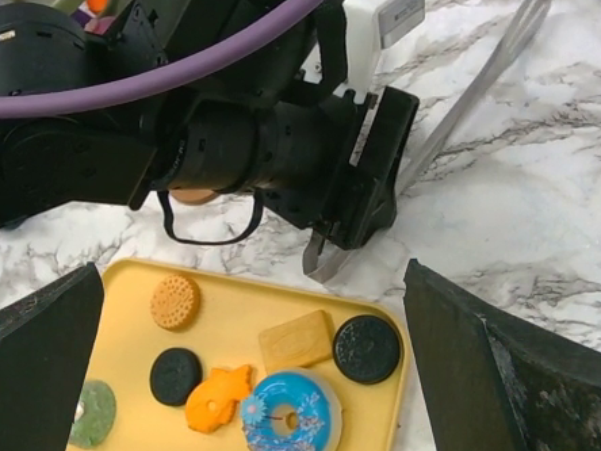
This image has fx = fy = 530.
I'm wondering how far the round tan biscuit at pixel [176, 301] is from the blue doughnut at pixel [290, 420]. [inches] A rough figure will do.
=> My estimate is 6 in.
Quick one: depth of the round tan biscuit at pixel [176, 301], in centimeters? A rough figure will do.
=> Around 45 cm.
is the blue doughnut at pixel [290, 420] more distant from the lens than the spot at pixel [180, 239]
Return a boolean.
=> False
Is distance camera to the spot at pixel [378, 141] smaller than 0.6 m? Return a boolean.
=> True
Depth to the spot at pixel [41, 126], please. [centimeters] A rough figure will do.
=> 18 cm from the camera.
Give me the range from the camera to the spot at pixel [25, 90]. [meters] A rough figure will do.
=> It's about 0.18 m away.
